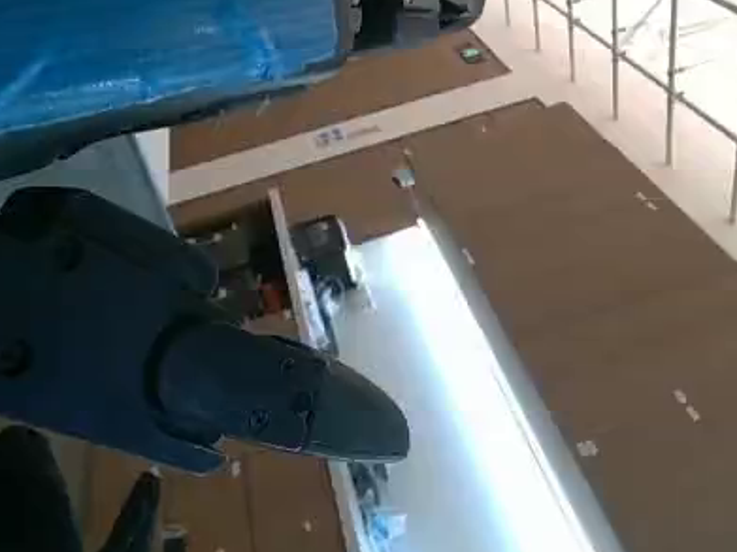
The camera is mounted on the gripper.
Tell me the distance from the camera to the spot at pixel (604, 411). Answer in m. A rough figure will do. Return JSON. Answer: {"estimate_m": 2.4}
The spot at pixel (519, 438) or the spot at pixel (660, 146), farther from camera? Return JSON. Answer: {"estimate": "spot at pixel (660, 146)"}
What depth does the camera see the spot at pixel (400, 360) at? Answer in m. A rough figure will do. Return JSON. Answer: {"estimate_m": 2.9}
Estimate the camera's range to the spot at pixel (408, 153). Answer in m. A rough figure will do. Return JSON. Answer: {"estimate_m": 3.8}
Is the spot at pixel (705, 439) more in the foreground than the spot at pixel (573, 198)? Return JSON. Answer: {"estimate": true}
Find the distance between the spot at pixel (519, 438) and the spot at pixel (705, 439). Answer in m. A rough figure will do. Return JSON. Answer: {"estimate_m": 0.6}
